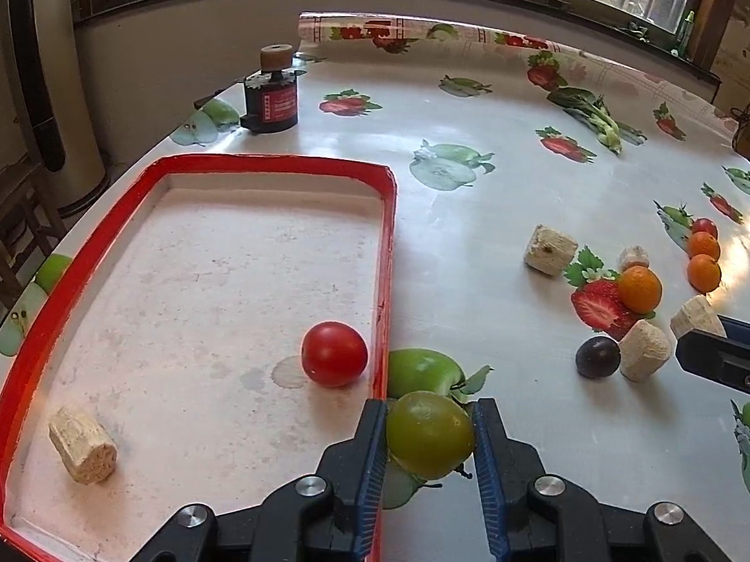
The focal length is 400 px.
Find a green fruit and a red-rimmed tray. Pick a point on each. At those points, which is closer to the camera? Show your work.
Green fruit: pixel (428, 430), depth: about 10.9 cm
Red-rimmed tray: pixel (174, 325), depth: about 19.9 cm
Compare the depths: 10.9 < 19.9
Closer to the camera: green fruit
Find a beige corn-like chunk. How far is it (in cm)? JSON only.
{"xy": [643, 348], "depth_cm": 21.3}
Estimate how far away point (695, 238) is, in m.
0.323
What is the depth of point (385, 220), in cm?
27.3
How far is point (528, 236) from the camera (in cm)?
30.7
